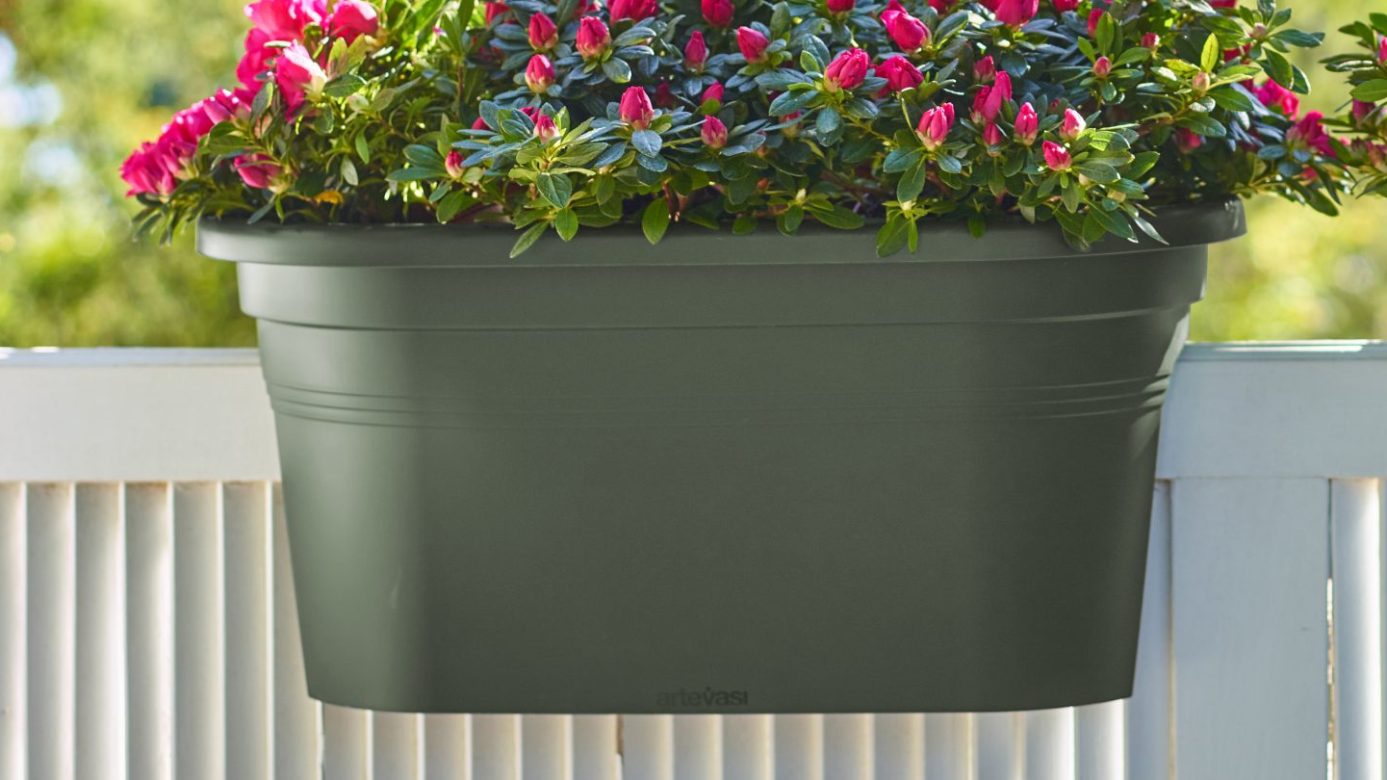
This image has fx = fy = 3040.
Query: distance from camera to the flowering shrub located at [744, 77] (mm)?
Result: About 1355 millimeters.
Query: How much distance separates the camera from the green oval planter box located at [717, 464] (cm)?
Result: Close to 137 centimeters.
